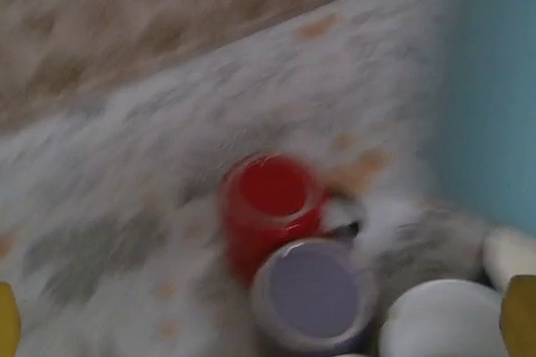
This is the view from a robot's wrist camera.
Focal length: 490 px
### A curtain is lowered over the photo from its top edge. Which of the purple cup located at (313, 291) or the red cup located at (272, 200) gets covered first?
the red cup

### If your eyes travel down the frame, which of the red cup located at (272, 200) or the purple cup located at (313, 291) is the final one they meet?
the purple cup

